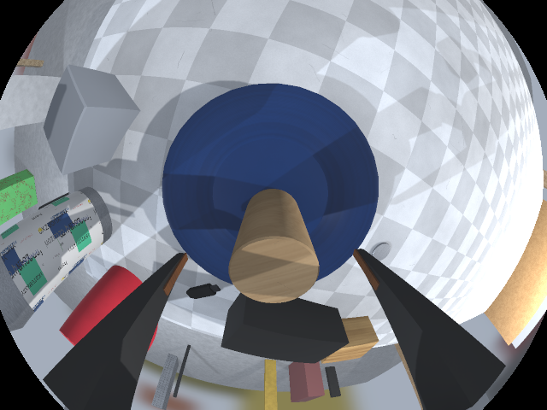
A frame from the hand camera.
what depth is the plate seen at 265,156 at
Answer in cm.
It's roughly 11.2cm from the lens.

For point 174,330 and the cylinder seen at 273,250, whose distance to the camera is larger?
Point 174,330, I'd say.

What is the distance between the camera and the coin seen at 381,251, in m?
About 0.144m from the camera.

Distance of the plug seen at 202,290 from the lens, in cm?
I'd say 15.1cm.

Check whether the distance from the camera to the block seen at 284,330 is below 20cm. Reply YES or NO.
YES

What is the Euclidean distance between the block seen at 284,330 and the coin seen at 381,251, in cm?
Best guess: 10.9cm.

